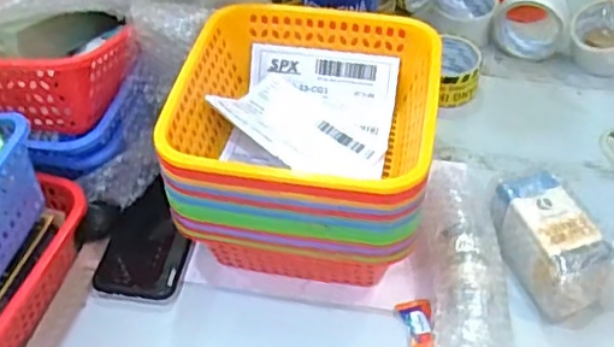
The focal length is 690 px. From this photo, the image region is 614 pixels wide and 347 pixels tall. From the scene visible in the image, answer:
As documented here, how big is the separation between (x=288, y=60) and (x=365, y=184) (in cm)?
20.3

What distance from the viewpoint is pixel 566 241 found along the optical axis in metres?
0.615

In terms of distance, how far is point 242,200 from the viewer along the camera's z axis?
1.936 ft

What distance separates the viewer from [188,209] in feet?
1.981

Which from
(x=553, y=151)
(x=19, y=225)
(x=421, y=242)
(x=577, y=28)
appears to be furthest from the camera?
(x=577, y=28)

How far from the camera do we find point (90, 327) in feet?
2.124

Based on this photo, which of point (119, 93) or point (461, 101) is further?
point (461, 101)

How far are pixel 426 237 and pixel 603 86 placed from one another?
1.211 feet

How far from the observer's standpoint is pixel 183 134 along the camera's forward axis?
603 millimetres

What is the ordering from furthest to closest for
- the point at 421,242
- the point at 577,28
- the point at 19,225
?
the point at 577,28 → the point at 421,242 → the point at 19,225

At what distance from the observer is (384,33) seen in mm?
682

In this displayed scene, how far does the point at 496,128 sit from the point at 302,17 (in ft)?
0.946

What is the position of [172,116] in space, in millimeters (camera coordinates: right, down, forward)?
(-114, -48, 588)

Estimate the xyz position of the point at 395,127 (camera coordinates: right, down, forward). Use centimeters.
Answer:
(8.7, -4.5, 68.2)

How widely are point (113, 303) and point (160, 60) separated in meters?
0.238

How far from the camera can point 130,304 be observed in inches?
26.08

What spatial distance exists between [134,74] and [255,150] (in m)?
0.155

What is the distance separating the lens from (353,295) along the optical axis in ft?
2.158

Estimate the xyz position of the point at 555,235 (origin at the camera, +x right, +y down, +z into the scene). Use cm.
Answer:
(22.3, 5.6, 62.2)

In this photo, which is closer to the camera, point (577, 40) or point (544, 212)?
point (544, 212)

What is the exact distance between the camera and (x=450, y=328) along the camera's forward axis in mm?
574

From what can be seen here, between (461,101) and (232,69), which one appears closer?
(232,69)

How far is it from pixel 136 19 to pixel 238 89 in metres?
0.121
